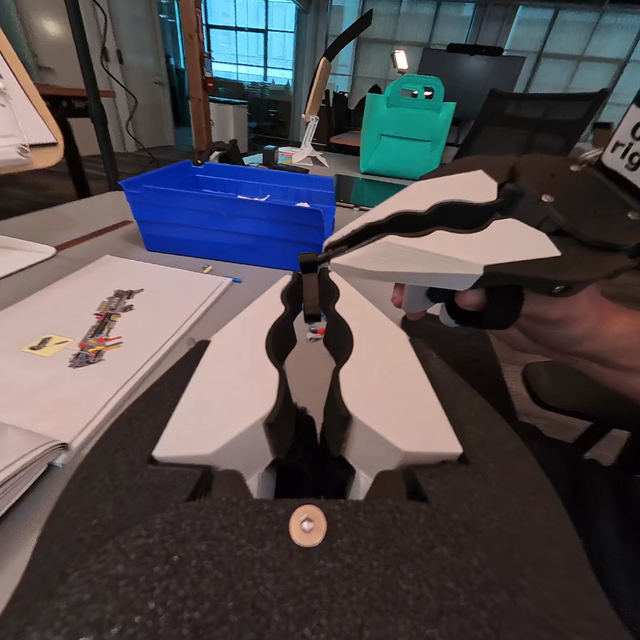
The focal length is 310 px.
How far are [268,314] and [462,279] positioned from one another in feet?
0.28

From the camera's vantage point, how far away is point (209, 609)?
1.66 inches

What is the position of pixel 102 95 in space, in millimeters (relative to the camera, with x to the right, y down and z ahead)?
(-1239, -1283, 1686)

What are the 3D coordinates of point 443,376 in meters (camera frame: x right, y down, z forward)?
(0.033, 0.015, 0.084)

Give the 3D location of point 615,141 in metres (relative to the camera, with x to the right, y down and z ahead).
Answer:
(0.150, -0.091, 0.157)

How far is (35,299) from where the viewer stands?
1.119 feet

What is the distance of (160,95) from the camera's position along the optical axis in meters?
4.84

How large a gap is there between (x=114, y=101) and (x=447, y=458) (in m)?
5.73

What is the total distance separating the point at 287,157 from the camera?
1374mm

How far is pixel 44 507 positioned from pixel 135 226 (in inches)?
19.16

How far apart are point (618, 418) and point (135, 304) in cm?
53.8

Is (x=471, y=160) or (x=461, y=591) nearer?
(x=461, y=591)

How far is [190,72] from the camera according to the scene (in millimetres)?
3631

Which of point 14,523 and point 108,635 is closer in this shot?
point 108,635

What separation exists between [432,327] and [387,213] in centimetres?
23.9

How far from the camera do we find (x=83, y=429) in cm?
22.5

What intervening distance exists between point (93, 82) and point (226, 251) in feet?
1.63

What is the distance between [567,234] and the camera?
149mm

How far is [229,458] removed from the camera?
6.4cm

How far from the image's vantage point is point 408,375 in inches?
3.33
